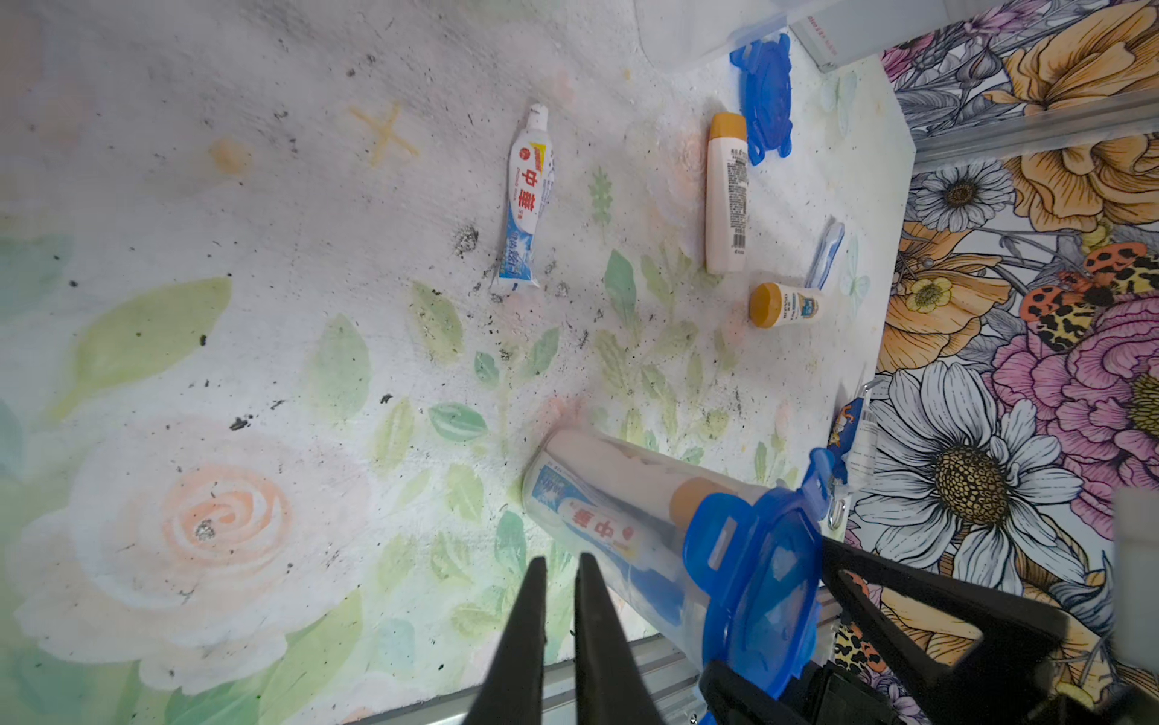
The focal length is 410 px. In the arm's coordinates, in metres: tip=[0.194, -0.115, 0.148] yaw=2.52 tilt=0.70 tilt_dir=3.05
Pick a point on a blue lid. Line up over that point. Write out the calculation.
Blue lid: at (758, 567)
Going straight down, the gripper lands at: (402, 423)
Error right in the picture ≈ 0.096 m
Error up in the picture ≈ -0.037 m
Picture right, in the arm's axes = (cos(yaw), sin(yaw)) = (cos(2.52), sin(2.52)) = (-0.813, 0.582)
Picture up, in the arm's axes = (-sin(yaw), cos(yaw)) = (-0.582, -0.813)
Move = error right * picture right + error up * picture up = 0.096 * (-0.813, 0.582) + (-0.037) * (-0.582, -0.813) = (-0.057, 0.086) m
Target = tip + move = (0.194, -0.115) + (-0.057, 0.086) = (0.137, -0.029) m
Distance to move = sqrt((-0.057)^2 + 0.086^2) = 0.103 m
Lined up before moving (within 0.02 m)? 0.103 >= 0.02, so no
